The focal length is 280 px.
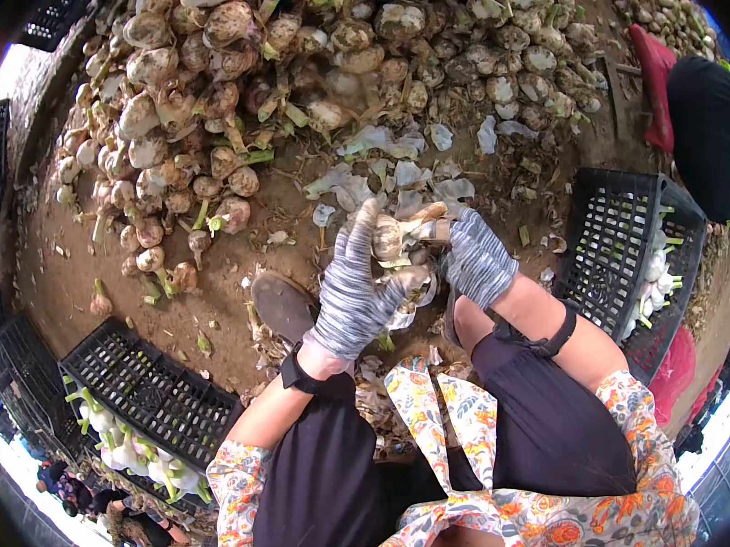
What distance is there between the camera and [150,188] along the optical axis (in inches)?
12.32

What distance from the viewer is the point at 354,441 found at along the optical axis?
0.894ft

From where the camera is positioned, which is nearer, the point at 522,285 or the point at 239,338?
the point at 522,285

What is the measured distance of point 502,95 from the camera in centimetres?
33.3

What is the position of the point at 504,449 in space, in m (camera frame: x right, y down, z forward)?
(0.143, 0.180, 0.219)

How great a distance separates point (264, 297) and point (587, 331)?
18.46 inches

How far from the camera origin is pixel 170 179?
30.7 centimetres

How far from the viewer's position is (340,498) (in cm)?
18.6

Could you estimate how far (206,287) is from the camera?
0.480 meters

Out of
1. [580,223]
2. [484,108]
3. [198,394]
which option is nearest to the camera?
[484,108]

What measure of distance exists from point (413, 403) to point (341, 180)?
333 mm

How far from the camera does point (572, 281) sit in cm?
47.5

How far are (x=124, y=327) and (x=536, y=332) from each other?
81.0 cm

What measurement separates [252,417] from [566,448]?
32.9cm

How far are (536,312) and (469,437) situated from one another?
139 mm

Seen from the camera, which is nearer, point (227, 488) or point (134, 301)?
point (227, 488)

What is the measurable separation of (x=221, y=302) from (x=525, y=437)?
1.734ft

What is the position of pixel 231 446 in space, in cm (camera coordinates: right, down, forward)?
(-16.1, 20.6, 26.0)

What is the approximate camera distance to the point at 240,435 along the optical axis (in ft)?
0.877

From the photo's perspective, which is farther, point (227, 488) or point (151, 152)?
point (151, 152)

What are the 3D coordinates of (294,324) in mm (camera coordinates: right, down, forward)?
(-118, 85, 455)

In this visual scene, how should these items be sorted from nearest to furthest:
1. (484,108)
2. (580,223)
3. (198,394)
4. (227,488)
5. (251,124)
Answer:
(227,488)
(251,124)
(484,108)
(580,223)
(198,394)

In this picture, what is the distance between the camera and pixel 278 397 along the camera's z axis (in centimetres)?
27.9
